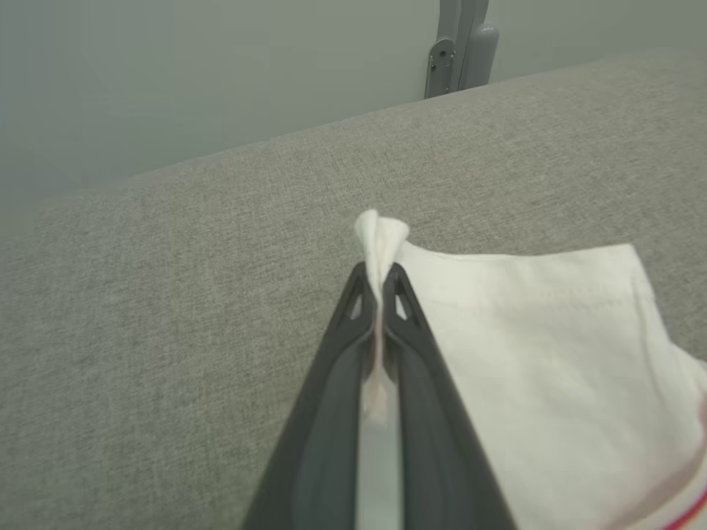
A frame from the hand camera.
(1) Check whether the surface at (9, 341) lies at a greater depth than the surface at (36, 138). Write 1 for yes and 0 for no.
Solution: 0
(2) Next: the surface at (338, 99) or the surface at (70, 294), which is closer to the camera?
Solution: The surface at (70, 294)
(3) How far is the surface at (637, 140) from where the picture was taken?
Solution: 7 in
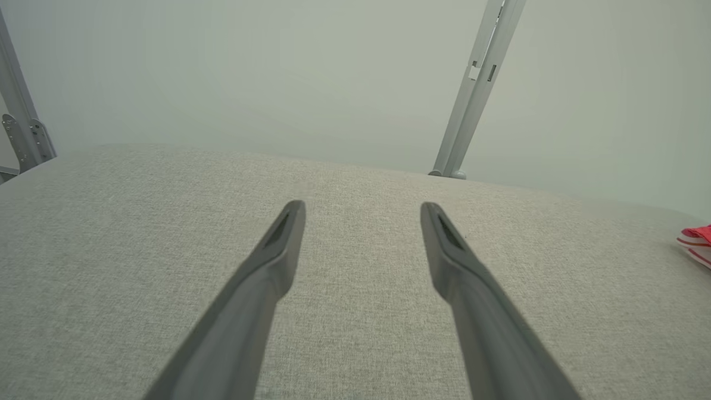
(4) Check whether the surface at (331, 71) lies at a greater depth than the surface at (510, 179). Write 1 for yes and 0 for no.
Solution: 0
(5) Next: the surface at (403, 355) or the surface at (592, 160), which is closer to the camera?
Solution: The surface at (403, 355)
(6) How far is the surface at (673, 132) from where the picture was taken?
Solution: 28 in
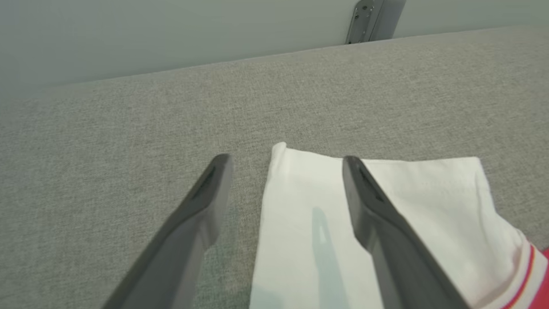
(7) Check whether the surface at (204, 24) lies at a greater depth than the surface at (95, 199). Write 1 for yes and 0 for no.
Solution: 1
(8) Next: the surface at (323, 112) or the surface at (271, 45), which is closer to the camera?
Solution: The surface at (323, 112)
(9) How far is the surface at (457, 116) from where the picture was taken?
Solution: 8 in
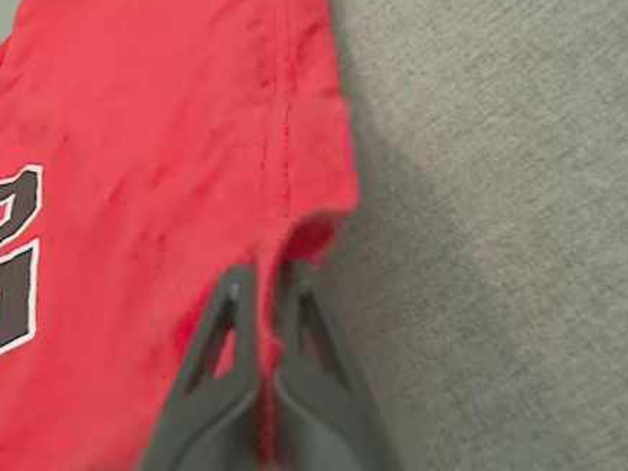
(10) Check whether the surface at (615, 378) lies at a greater depth than the surface at (150, 298). Write 1 for yes and 0 for no.
Solution: 0
(11) Next: the surface at (170, 88) or the surface at (463, 5), which is closer to the camera?
Solution: The surface at (463, 5)
(12) How far is the surface at (366, 29) from where the picture was taken?
Solution: 8 in
